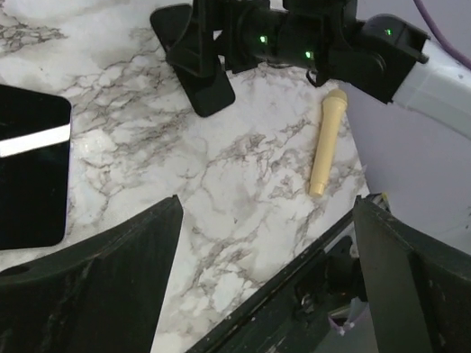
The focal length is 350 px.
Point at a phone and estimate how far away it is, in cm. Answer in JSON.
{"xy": [30, 121], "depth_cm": 32.2}
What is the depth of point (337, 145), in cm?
75.7
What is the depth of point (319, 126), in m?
0.715
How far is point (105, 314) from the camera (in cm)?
8.7
